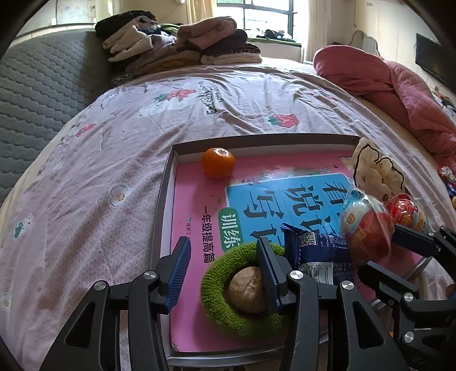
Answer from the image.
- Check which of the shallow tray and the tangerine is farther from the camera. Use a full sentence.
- Given the shallow tray and the tangerine, the farther one from the lens is the tangerine.
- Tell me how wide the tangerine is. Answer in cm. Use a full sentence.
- From the image, the width of the tangerine is estimated at 3.9 cm.
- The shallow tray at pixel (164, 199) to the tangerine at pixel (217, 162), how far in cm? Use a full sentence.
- Measured in 3D, the distance from the shallow tray to the tangerine is 7.1 cm.
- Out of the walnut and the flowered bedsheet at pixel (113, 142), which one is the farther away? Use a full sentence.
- Of the walnut and the flowered bedsheet, the more remote from the camera is the flowered bedsheet.
